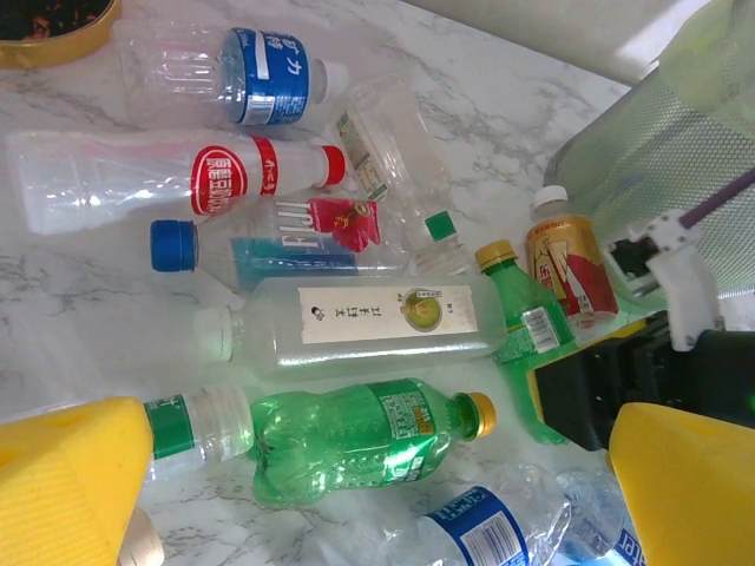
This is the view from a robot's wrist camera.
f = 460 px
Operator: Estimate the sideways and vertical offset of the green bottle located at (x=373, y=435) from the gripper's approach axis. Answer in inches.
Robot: left by 0.2 inches, down by 5.0 inches
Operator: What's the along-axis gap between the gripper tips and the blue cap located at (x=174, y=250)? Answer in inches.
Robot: approximately 6.5 inches
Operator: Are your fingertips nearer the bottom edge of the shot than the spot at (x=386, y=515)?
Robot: no
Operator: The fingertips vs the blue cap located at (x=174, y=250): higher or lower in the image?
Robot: lower
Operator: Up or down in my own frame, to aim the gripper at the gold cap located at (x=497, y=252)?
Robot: down
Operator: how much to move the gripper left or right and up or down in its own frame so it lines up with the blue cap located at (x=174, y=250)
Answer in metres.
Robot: left by 0.119 metres, down by 0.041 metres
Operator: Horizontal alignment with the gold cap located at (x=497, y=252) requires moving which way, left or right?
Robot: right
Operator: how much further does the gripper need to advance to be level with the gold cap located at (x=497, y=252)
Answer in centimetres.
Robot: approximately 26.7 centimetres
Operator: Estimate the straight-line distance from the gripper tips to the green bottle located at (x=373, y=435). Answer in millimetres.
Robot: approximately 170 millimetres
